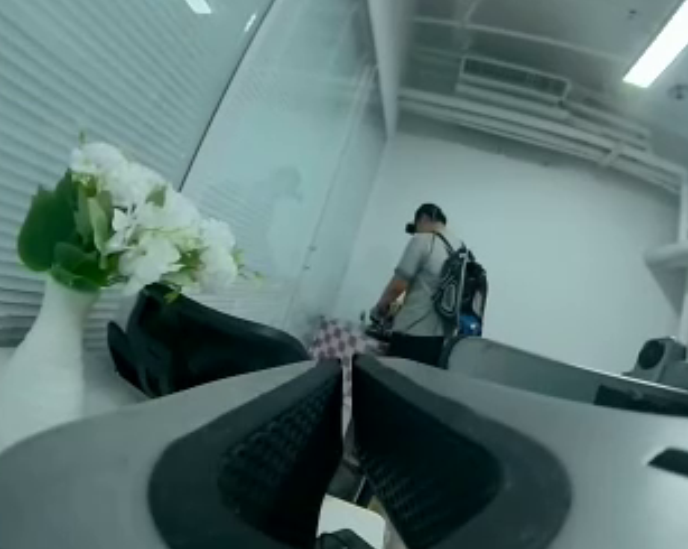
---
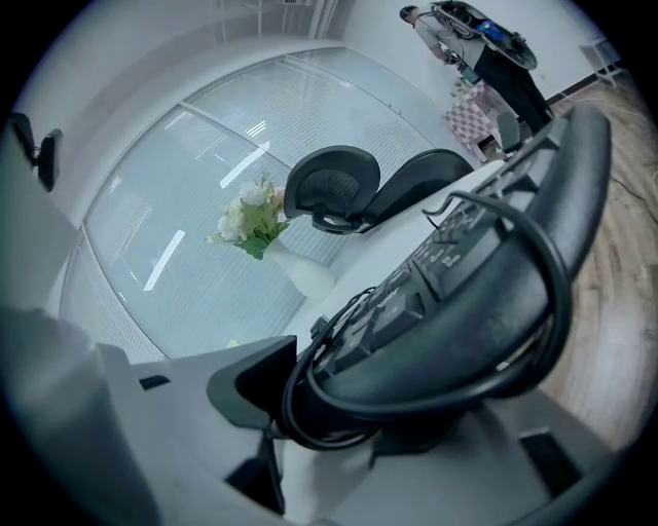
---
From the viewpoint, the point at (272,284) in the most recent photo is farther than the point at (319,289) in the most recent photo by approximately 0.22 m.
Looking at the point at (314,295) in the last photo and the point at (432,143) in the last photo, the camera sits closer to the point at (314,295) in the last photo.
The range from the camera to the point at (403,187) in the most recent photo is 0.24 m.
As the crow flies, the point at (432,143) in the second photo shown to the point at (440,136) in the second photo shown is 0.25 m.
